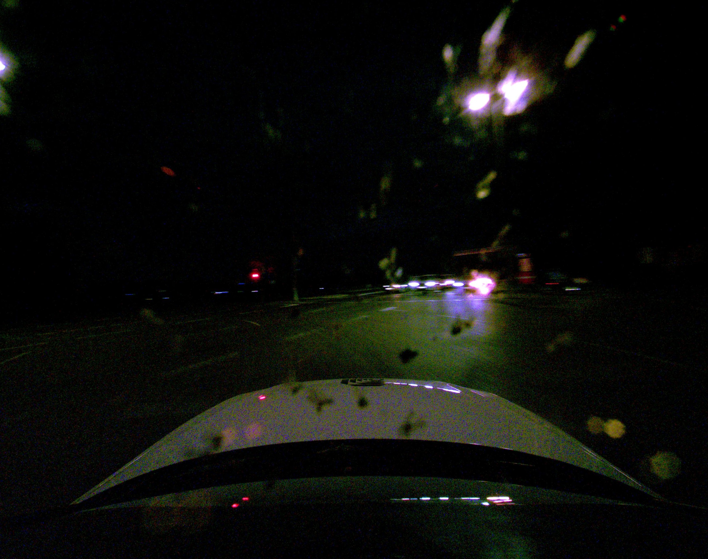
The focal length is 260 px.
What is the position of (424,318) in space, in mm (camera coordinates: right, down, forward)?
(2384, 1450, 9571)

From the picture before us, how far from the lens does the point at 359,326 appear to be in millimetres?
8692

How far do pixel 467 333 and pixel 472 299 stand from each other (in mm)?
9931

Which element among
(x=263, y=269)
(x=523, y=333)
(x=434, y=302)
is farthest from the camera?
(x=263, y=269)

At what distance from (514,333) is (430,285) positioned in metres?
16.8

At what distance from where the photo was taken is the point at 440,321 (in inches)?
346

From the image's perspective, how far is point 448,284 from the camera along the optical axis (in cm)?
2911

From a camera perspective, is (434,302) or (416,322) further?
(434,302)

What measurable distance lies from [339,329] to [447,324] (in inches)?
132

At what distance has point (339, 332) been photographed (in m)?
7.84

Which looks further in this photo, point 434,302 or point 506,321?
point 434,302

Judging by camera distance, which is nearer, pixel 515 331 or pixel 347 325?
pixel 515 331

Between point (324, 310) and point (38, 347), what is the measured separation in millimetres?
9733

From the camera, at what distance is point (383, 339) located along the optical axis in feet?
21.8

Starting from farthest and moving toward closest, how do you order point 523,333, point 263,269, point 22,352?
point 263,269 > point 22,352 > point 523,333

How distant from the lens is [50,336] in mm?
9801

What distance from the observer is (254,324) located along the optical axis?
33.4ft

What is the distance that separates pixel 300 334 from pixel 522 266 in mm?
41365

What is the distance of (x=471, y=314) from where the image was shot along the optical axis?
9.85 meters

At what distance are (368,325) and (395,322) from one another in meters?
0.99

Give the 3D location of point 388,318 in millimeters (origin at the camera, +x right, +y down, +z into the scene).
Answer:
(1101, 1521, 10023)

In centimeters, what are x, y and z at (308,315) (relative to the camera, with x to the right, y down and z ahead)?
(-230, 170, 1203)

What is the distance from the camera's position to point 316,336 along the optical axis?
24.2ft
